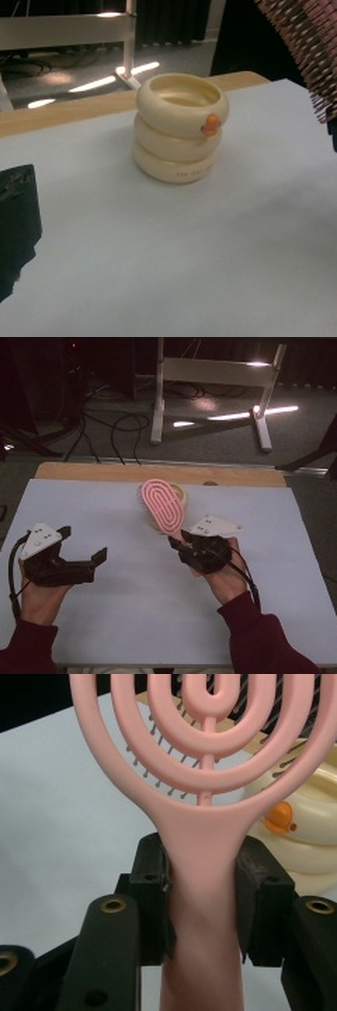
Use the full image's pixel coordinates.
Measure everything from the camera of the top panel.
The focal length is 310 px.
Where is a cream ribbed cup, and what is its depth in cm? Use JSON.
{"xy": [181, 127], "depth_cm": 30.8}
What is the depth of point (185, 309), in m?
0.250
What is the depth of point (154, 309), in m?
0.247
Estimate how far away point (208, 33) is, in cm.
272.9
